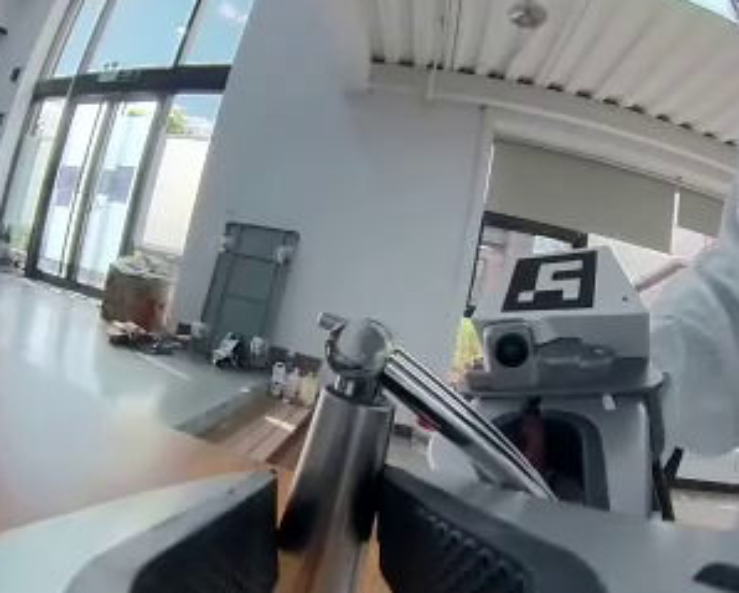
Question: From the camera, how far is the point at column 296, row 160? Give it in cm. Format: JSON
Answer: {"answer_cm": 300.7}

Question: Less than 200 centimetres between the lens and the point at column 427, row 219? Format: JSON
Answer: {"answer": false}

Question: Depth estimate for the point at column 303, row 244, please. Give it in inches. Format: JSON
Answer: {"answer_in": 117.2}

